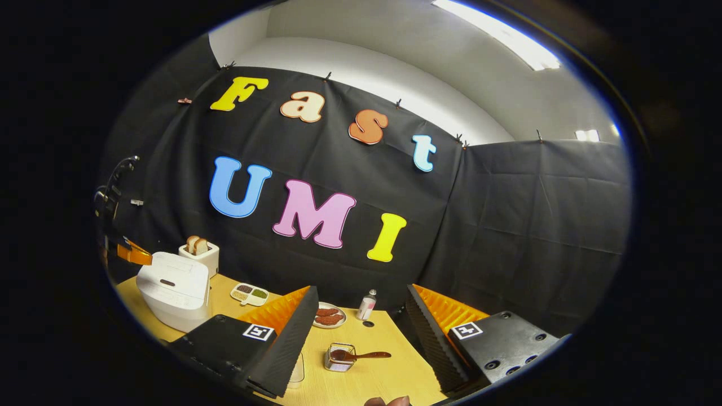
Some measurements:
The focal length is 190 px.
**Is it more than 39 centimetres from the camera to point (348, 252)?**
yes

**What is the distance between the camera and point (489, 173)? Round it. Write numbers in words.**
ninety-nine centimetres

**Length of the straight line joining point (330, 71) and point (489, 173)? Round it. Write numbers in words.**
one hundred thirty-eight centimetres

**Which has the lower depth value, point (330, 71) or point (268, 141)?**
point (268, 141)

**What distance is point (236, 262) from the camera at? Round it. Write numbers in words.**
seventy-six centimetres

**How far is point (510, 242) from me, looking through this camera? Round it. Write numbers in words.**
seventy centimetres

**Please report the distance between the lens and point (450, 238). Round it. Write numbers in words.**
one hundred six centimetres

